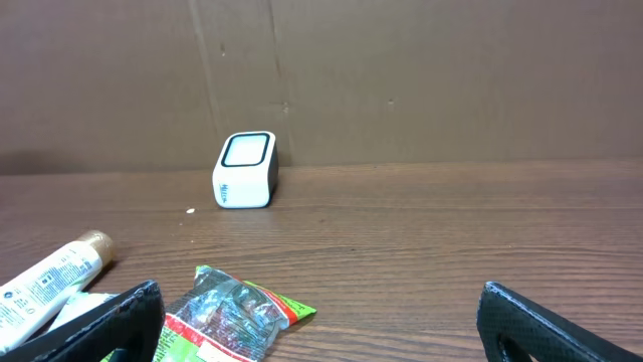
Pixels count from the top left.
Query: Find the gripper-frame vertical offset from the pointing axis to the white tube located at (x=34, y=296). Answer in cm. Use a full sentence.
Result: The up/down move of the end effector in its own frame that lines it up with the white tube located at (x=34, y=296) is 17.2 centimetres down.
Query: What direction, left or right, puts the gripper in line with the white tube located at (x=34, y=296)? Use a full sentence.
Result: Relative to my fingers, the white tube located at (x=34, y=296) is on my left.
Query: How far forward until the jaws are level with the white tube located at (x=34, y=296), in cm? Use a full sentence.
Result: The forward distance from the fingertips along the gripper's axis to the white tube located at (x=34, y=296) is 17.4 centimetres.
